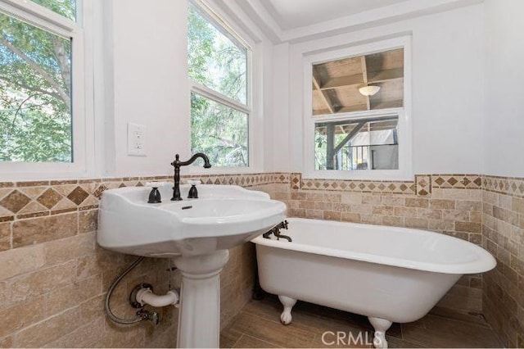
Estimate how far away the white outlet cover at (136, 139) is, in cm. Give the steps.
Edges: (136, 123), (136, 156)
Physical size ≈ 15.1 cm
Size in pixels = 156 − 123 = 33 px
Focal length ≈ 240 px
Depth = focal length × physical size ÷ size in pixels = 240 × 15.1 ÷ 33 = 109.8 cm
